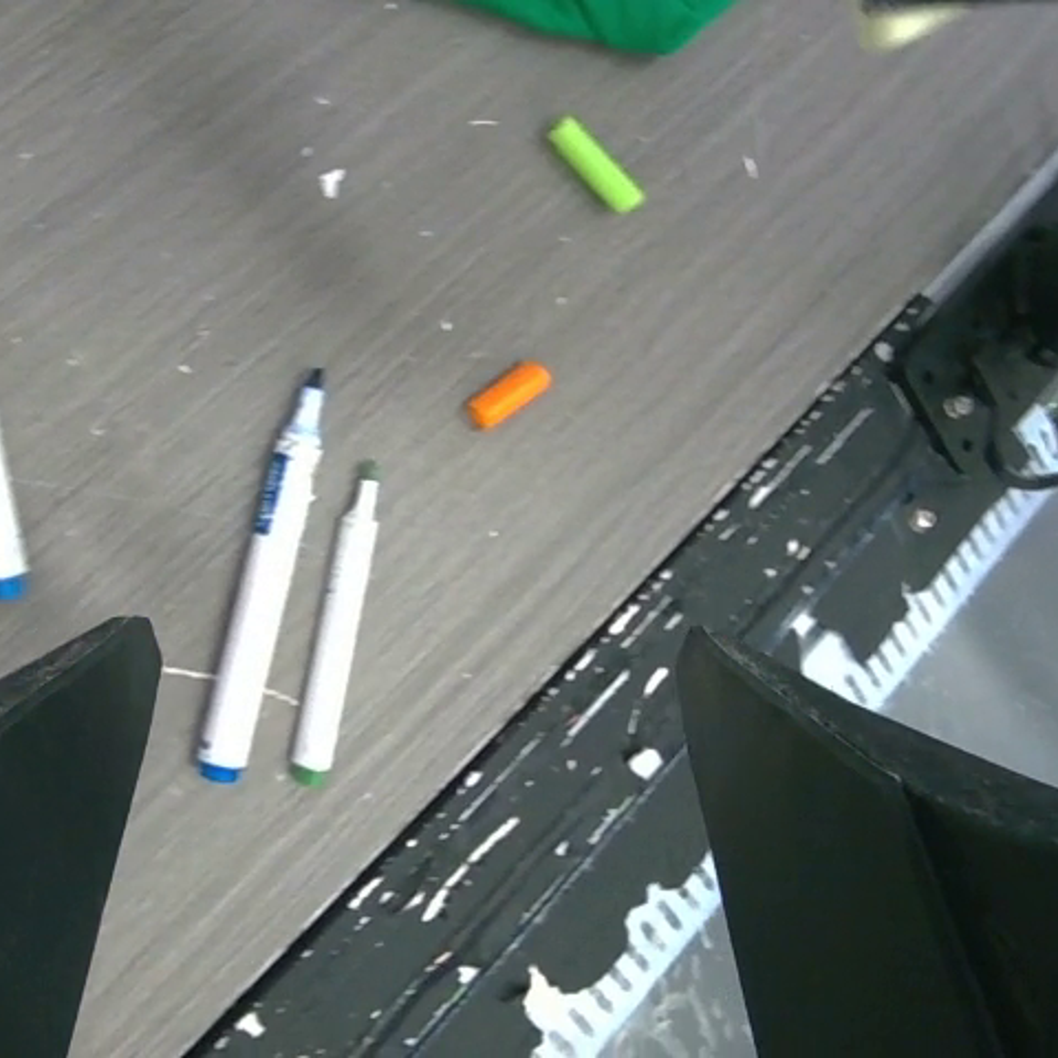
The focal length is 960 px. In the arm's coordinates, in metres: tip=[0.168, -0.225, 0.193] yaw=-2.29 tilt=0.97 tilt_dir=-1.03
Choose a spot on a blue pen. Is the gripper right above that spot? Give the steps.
Blue pen: at (261, 578)
Where the gripper would land: (199, 603)
Error right in the image ≈ 0.018 m
Error up in the image ≈ 0.009 m
Image right, in the arm's axes = (cos(yaw), sin(yaw)) = (cos(-2.29), sin(-2.29)) = (-0.659, -0.752)
Image up, in the arm's axes = (-sin(yaw), cos(yaw)) = (0.752, -0.659)
Move = error right * image right + error up * image up = 0.018 * (-0.659, -0.752) + 0.009 * (0.752, -0.659) = (-0.005, -0.019) m
Target = tip + move = (0.168, -0.225) + (-0.005, -0.019) = (0.163, -0.244) m
Length of the move = sqrt((-0.005)^2 + (-0.019)^2) = 0.01965 m
Lined up (within 0.02 m)? 0.01965 < 0.02, so yes
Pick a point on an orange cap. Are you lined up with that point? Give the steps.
Orange cap: at (510, 395)
Where the gripper would land: (199, 603)
Error right in the image ≈ 0.108 m
Error up in the image ≈ 0.074 m
Image right, in the arm's axes = (cos(yaw), sin(yaw)) = (cos(-2.29), sin(-2.29)) = (-0.659, -0.752)
Image up, in the arm's axes = (-sin(yaw), cos(yaw)) = (0.752, -0.659)
Move = error right * image right + error up * image up = 0.108 * (-0.659, -0.752) + 0.074 * (0.752, -0.659) = (-0.016, -0.130) m
Target = tip + move = (0.168, -0.225) + (-0.016, -0.130) = (0.152, -0.355) m
Length of the move = sqrt((-0.016)^2 + (-0.130)^2) = 0.131 m
Lined up (within 0.02 m)? 0.131 >= 0.02, so no
